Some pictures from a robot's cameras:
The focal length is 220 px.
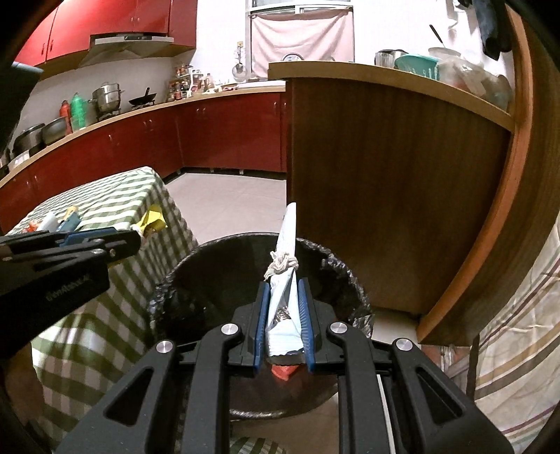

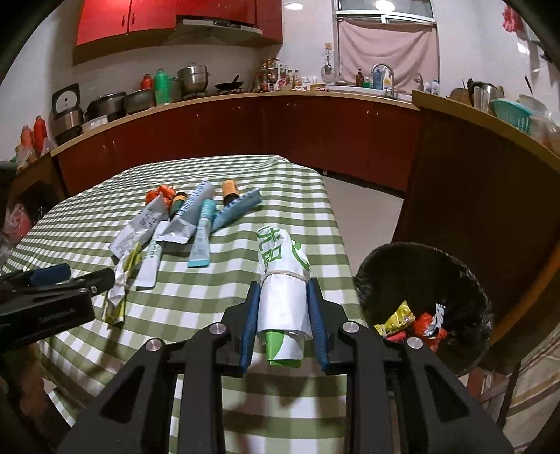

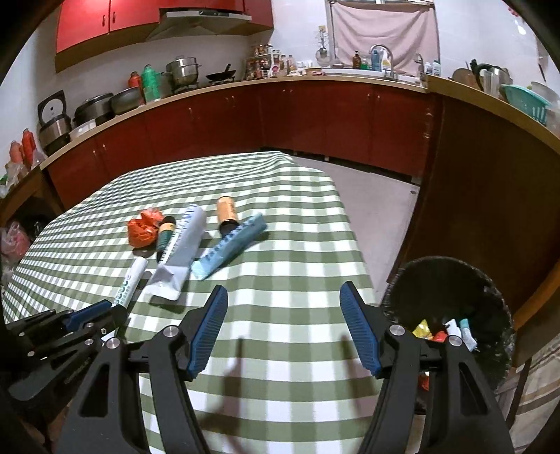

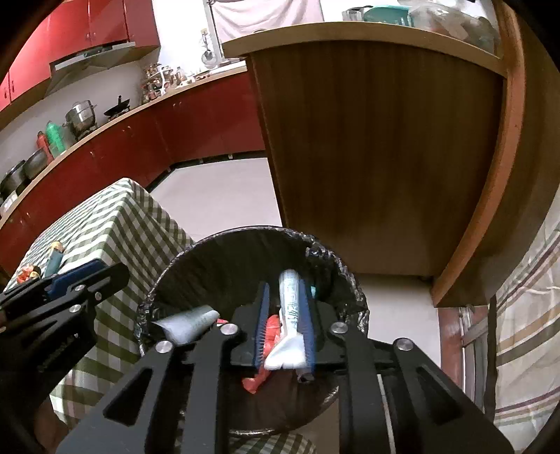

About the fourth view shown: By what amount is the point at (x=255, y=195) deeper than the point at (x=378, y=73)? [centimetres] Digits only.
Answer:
104.3
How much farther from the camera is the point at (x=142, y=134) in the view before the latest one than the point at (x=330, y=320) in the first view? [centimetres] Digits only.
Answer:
94.1
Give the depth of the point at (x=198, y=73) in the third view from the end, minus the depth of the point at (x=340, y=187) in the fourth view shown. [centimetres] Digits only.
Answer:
83.3
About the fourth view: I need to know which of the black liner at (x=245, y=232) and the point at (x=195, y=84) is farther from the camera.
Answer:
point at (x=195, y=84)
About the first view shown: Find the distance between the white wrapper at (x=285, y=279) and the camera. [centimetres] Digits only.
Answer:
12.0
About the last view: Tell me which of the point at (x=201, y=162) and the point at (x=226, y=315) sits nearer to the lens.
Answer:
point at (x=226, y=315)
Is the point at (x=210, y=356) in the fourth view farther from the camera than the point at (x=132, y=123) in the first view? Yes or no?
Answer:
No.
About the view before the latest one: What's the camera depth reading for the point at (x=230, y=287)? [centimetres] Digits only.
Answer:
17.7
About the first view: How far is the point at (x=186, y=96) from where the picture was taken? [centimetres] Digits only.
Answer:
175.2
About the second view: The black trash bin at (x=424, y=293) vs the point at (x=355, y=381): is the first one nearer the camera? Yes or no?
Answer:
No.
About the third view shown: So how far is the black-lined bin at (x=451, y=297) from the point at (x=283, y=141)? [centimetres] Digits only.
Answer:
193.2
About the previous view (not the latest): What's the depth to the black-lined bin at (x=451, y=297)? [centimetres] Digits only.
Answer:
25.4
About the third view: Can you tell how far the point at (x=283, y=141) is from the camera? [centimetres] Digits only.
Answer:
189.0
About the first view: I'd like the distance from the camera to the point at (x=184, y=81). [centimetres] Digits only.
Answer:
171.2
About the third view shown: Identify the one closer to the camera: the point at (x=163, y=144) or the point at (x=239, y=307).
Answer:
point at (x=239, y=307)
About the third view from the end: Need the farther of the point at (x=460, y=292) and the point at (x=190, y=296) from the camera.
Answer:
point at (x=460, y=292)
